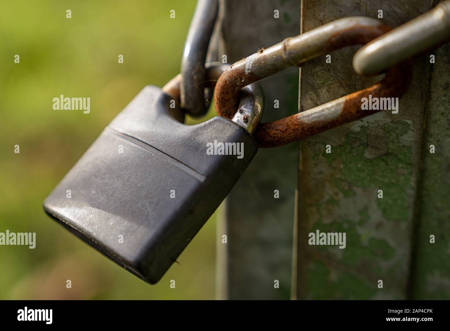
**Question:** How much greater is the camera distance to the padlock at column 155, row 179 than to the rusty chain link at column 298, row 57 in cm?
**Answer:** 2.4 cm

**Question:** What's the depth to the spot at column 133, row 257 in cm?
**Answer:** 17.4 cm

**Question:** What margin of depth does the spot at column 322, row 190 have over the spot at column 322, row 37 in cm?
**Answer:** 3.6 cm

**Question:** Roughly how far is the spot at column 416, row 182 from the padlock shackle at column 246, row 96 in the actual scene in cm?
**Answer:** 6.0 cm

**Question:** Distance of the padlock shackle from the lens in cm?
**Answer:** 18.1 cm

